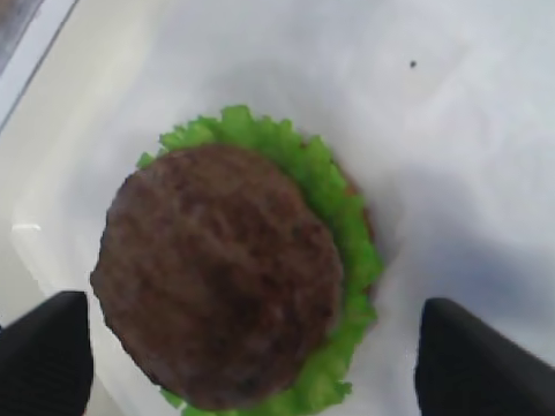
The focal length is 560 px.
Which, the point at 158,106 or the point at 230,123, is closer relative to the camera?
the point at 230,123

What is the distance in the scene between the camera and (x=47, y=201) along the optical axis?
0.280 m

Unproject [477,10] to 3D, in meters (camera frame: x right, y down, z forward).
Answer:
(0.064, -0.063, 0.183)

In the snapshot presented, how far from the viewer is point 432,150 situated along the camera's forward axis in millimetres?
190

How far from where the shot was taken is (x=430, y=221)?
0.191 meters

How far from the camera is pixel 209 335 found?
0.578ft

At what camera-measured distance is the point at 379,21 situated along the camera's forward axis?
19.9 cm

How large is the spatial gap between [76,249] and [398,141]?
0.535 ft

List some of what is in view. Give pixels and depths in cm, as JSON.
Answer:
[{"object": "patty", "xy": [219, 272], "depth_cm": 17.5}]

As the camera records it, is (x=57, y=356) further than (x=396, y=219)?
No

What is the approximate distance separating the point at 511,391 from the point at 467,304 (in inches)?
4.18

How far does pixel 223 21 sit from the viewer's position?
22.9 centimetres

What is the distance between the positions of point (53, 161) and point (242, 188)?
0.141 m

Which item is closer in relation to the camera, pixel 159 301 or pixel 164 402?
pixel 159 301

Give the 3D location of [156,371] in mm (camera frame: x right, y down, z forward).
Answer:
(-41, 55, 189)

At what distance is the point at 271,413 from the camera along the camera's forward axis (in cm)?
19.4

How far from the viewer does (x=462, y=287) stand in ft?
0.613

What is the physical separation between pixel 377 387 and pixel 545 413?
0.130m
